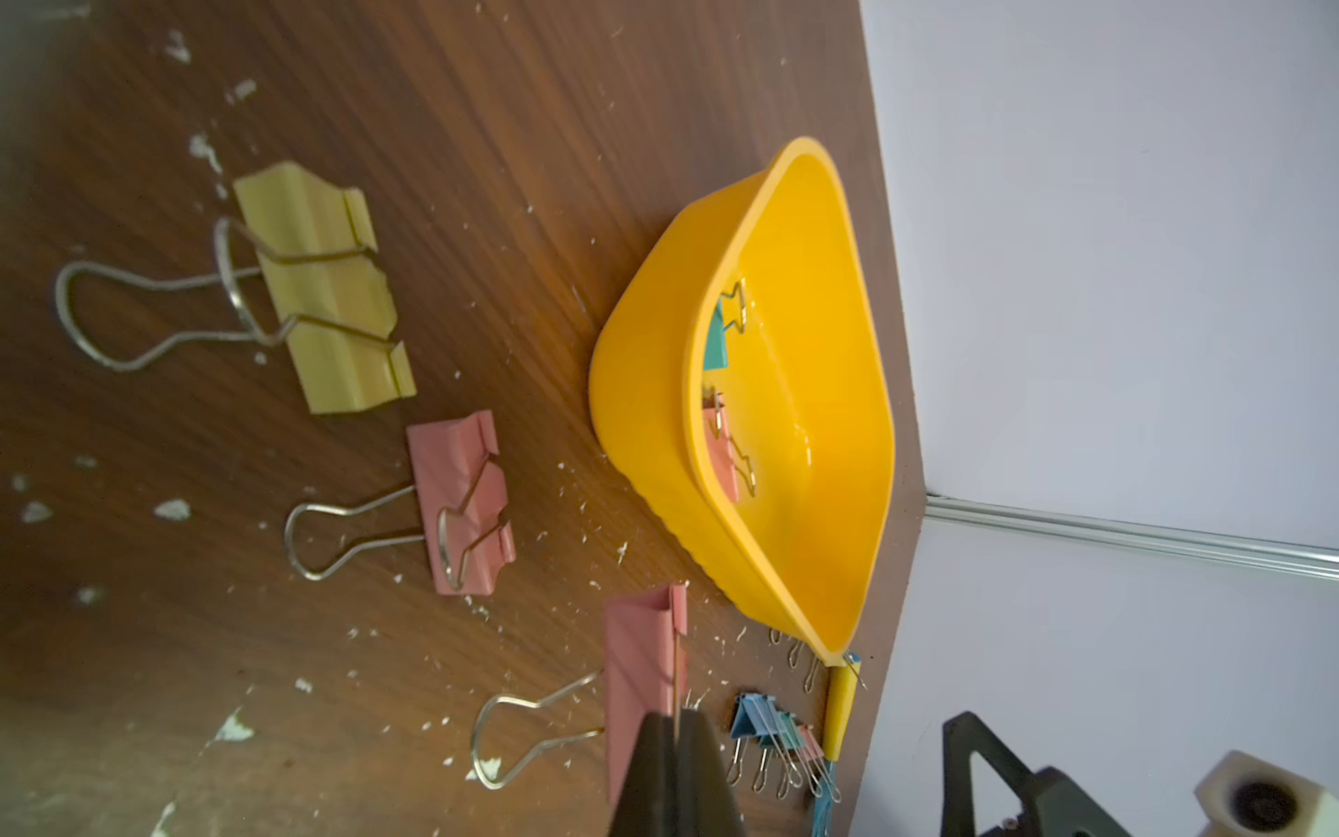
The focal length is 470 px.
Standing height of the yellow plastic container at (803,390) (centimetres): 7
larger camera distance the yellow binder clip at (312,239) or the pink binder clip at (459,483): pink binder clip
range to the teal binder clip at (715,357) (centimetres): 24
